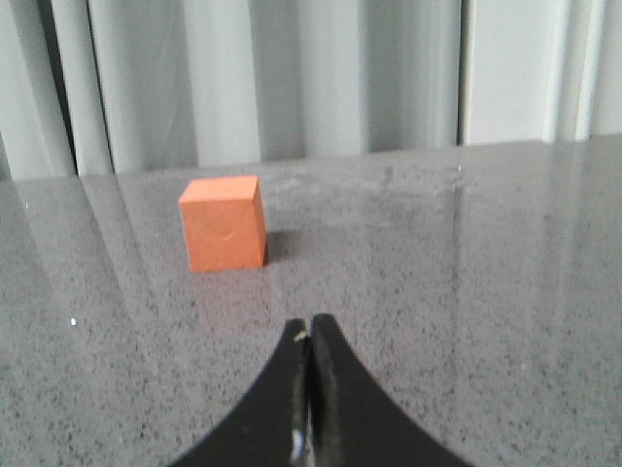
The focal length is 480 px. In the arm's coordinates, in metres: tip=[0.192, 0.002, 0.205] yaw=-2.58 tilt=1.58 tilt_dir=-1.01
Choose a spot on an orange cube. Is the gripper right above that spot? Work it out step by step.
Orange cube: at (221, 208)
Spot straight below the gripper: below the image
Gap right in the image ≈ -0.080 m
Gap up in the image ≈ 0.262 m
Image right, in the arm's axes = (cos(yaw), sin(yaw)) = (cos(-2.58), sin(-2.58)) = (-0.846, -0.533)
Image up, in the arm's axes = (-sin(yaw), cos(yaw)) = (0.533, -0.846)
Move = gap right · image right + gap up · image up = -0.080 · (-0.846, -0.533) + 0.262 · (0.533, -0.846) = (0.207, -0.179) m
New position = tip + move = (0.192, 0.002) + (0.207, -0.179) = (0.399, -0.177) m
Length of the move = √(0.207² + (-0.179)²) = 0.274 m
Lined up (within 0.02 m)? 0.274 ≥ 0.02, so no
